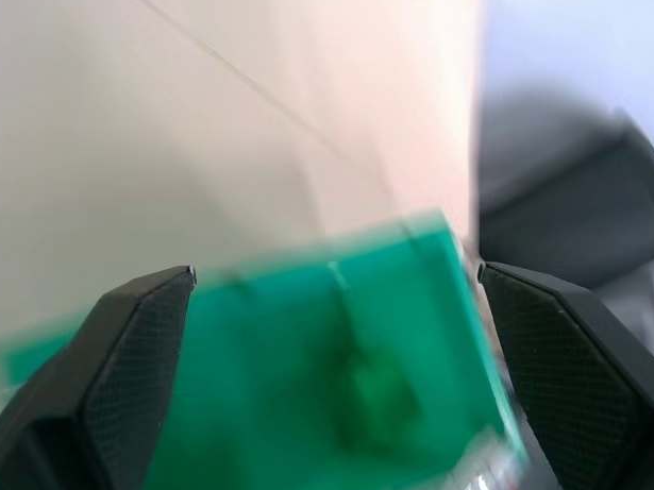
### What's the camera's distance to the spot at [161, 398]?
8.0cm

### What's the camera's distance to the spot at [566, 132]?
85.3cm

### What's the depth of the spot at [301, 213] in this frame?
25.7cm

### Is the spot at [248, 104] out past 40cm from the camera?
nope

